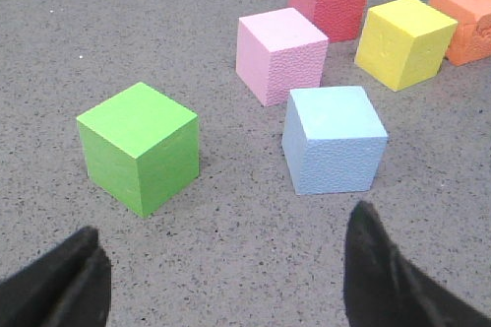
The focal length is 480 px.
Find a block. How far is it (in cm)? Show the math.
Position in the image: (140, 136)
Opposite edges: (106, 101), (179, 190)
Span in pixels = sqrt((179 - 106)^2 + (190 - 101)^2) = 115 px
Actual span ≈ 8.4 cm
Distance from the camera = focal length * actual span / span in pixels = 480 * 8.4 / 115 = 35.1 cm
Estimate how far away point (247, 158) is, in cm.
40.1
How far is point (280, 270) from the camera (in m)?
0.32
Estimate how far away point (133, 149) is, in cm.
31.2
